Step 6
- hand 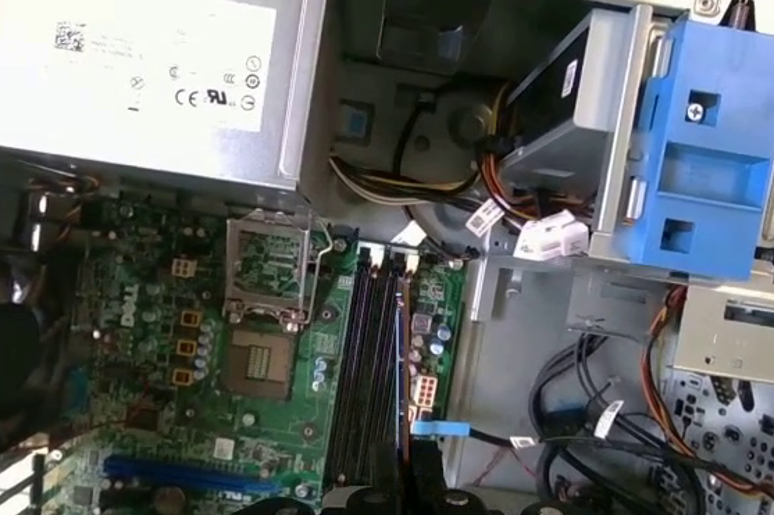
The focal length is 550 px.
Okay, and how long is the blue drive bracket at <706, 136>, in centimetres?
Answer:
8.2 cm
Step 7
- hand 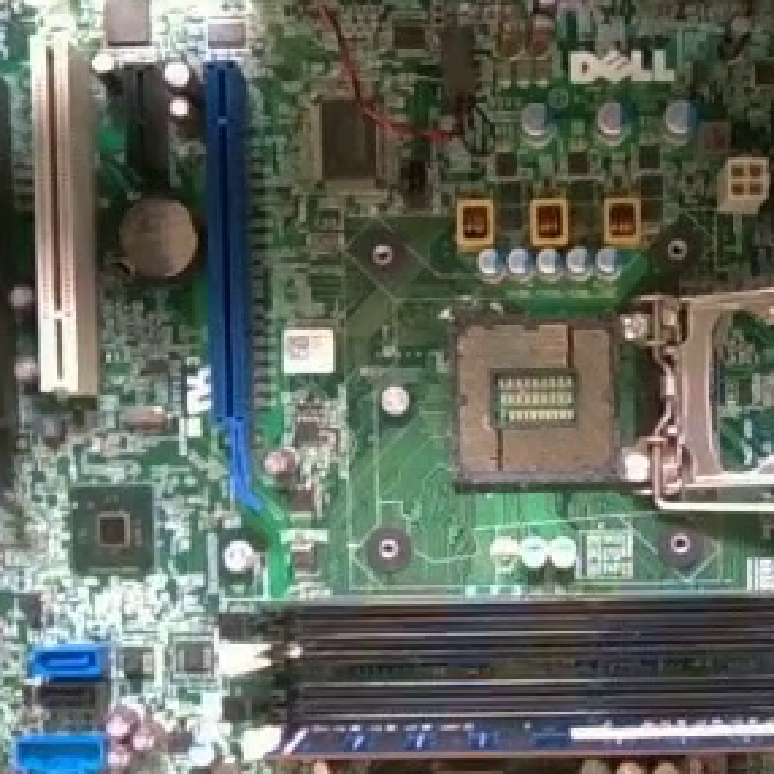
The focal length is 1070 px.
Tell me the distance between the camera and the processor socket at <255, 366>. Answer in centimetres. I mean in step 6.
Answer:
34.1 cm
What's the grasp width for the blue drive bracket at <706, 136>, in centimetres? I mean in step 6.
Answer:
4.5 cm
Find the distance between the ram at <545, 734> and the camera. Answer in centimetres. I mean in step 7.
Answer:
25.9 cm
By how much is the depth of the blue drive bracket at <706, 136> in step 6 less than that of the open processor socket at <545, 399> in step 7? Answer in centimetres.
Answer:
9.2 cm
